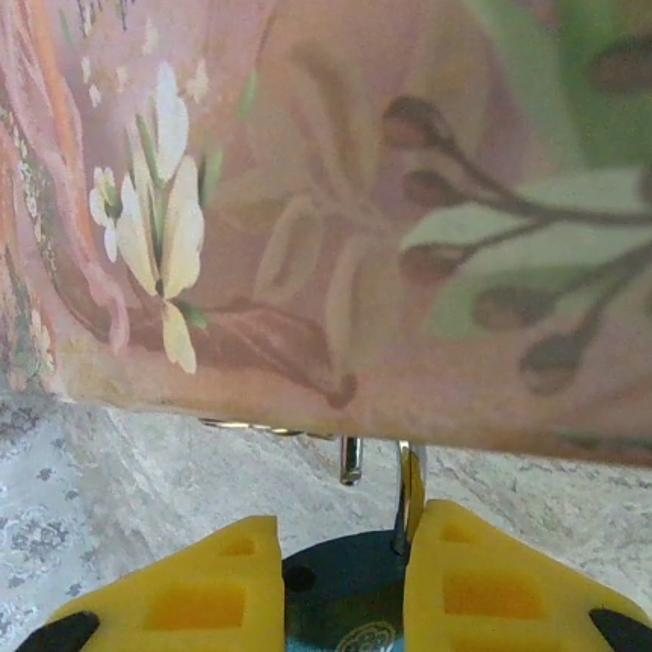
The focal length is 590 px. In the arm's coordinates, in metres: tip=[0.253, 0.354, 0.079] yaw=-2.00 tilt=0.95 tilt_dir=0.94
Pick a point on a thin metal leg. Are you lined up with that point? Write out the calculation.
Thin metal leg: at (401, 530)
Spot straight below the gripper: (341, 543)
Error right in the image ≈ 0.011 m
Error up in the image ≈ 0.007 m
Image right, in the arm's axes = (cos(yaw), sin(yaw)) = (cos(-2.00), sin(-2.00)) = (-0.416, -0.909)
Image up, in the arm's axes = (-sin(yaw), cos(yaw)) = (0.909, -0.416)
Move = error right × image right + error up × image up = 0.011 × (-0.416, -0.909) + 0.007 × (0.909, -0.416) = (0.002, -0.013) m
New position = tip + move = (0.253, 0.354) + (0.002, -0.013) = (0.255, 0.341) m
Distance to move = √(0.002² + (-0.013)²) = 0.013 m
Lined up (within 0.02 m)? 0.013 < 0.02, so yes
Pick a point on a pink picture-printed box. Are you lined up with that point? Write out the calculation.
Pink picture-printed box: at (472, 201)
Spot straight below the gripper: (341, 543)
Error right in the image ≈ 0.035 m
Error up in the image ≈ 0.056 m
Image right, in the arm's axes = (cos(yaw), sin(yaw)) = (cos(-2.00), sin(-2.00)) = (-0.416, -0.909)
Image up, in the arm's axes = (-sin(yaw), cos(yaw)) = (0.909, -0.416)
Move = error right × image right + error up × image up = 0.035 × (-0.416, -0.909) + 0.056 × (0.909, -0.416) = (0.036, -0.055) m
New position = tip + move = (0.253, 0.354) + (0.036, -0.055) = (0.289, 0.299) m
Distance to move = √(0.036² + (-0.055)²) = 0.066 m
Lined up (within 0.02 m)? 0.066 ≥ 0.02, so no
